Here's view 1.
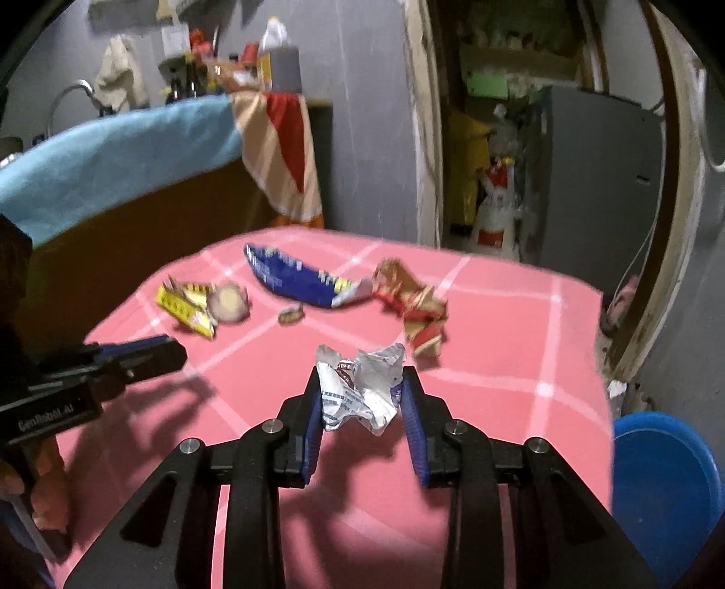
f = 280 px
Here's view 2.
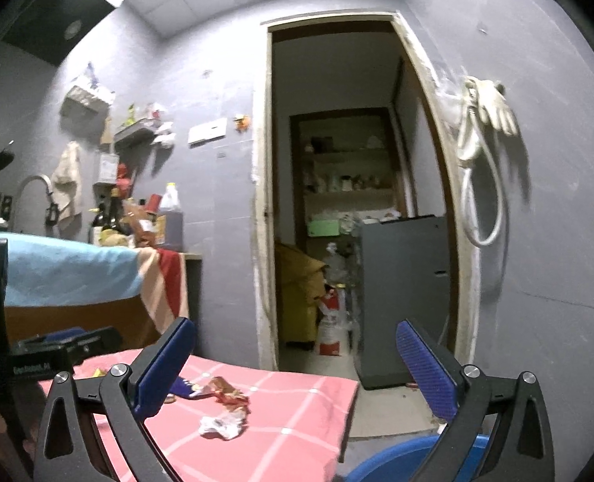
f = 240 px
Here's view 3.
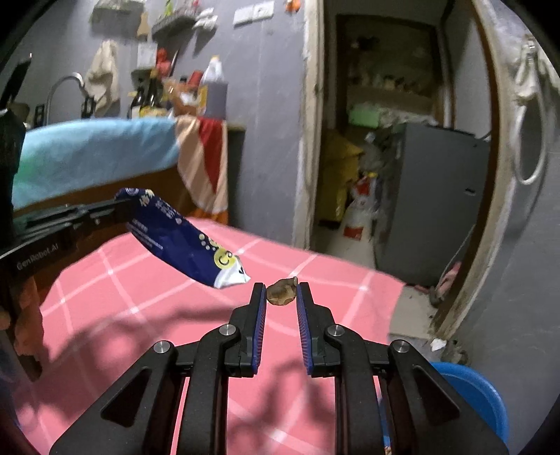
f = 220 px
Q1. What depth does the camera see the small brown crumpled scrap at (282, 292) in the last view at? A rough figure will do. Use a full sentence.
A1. The camera sees the small brown crumpled scrap at (282, 292) in the last view at a depth of 124mm.

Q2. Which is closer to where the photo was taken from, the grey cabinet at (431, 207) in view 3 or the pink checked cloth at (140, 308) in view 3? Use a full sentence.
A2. In the comparison between the grey cabinet at (431, 207) in view 3 and the pink checked cloth at (140, 308) in view 3, the closer to the camera is the pink checked cloth.

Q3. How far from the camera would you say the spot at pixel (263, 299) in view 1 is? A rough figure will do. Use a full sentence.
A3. The camera is separated from the spot at pixel (263, 299) in view 1 by 262mm.

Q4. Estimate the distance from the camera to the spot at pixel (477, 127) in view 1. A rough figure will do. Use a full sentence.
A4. Along the camera's viewing axis, the spot at pixel (477, 127) in view 1 is 1158mm out.

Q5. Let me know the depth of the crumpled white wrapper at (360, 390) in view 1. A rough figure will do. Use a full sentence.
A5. The camera is separated from the crumpled white wrapper at (360, 390) in view 1 by 101mm.

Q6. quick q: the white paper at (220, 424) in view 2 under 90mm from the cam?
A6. no

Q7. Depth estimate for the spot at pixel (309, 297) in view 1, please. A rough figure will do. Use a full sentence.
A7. The picture puts the spot at pixel (309, 297) in view 1 at a depth of 248mm.

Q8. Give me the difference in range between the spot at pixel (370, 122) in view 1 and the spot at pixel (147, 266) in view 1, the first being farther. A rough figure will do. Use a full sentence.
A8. The offset in depth of the spot at pixel (370, 122) in view 1 relative to the spot at pixel (147, 266) in view 1 is 259mm.

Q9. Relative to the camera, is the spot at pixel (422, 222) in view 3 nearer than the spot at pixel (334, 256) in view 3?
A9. yes

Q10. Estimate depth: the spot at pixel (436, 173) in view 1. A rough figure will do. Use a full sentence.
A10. The distance between the lens and the spot at pixel (436, 173) in view 1 is 600mm.

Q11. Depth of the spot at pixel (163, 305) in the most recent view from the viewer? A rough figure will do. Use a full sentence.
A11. The distance from the camera to the spot at pixel (163, 305) in the most recent view is 232mm.

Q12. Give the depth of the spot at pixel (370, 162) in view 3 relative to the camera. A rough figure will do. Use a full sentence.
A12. The spot at pixel (370, 162) in view 3 sits 1460mm from the camera.

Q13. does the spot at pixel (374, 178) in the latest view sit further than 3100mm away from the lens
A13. no

